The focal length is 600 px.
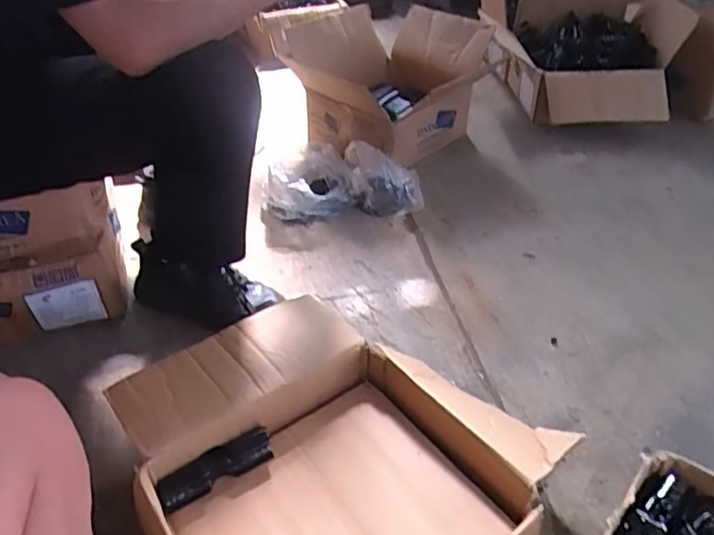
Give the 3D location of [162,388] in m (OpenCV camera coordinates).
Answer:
(-0.226, 0.140, 0.697)

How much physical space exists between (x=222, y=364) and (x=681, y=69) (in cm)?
139.4

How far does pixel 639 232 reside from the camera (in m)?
1.174

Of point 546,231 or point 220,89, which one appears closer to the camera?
point 220,89

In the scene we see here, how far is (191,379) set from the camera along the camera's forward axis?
0.716 m

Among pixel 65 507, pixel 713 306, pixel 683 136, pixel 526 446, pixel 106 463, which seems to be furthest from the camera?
pixel 683 136

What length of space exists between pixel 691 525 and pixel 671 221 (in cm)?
75.1

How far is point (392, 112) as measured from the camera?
155.9 cm

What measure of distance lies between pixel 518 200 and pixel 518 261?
7.55 inches

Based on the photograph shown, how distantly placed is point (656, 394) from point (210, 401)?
0.632 metres

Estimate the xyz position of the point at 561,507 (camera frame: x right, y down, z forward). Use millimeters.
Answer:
(255, 300, 749)

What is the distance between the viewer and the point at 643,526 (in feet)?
1.962

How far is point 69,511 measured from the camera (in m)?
0.458

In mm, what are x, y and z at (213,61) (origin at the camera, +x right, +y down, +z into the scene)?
(-157, -225, 655)

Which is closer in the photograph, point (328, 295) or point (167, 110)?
point (167, 110)

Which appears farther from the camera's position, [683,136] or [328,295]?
[683,136]

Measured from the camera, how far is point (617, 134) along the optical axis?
1.512m

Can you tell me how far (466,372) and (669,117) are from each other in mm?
1041

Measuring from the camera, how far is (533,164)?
141.3 centimetres

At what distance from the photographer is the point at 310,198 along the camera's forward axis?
1185mm

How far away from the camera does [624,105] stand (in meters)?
1.526

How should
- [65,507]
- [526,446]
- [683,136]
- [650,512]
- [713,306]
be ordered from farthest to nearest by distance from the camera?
[683,136] > [713,306] > [526,446] > [650,512] > [65,507]

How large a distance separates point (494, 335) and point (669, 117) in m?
0.946
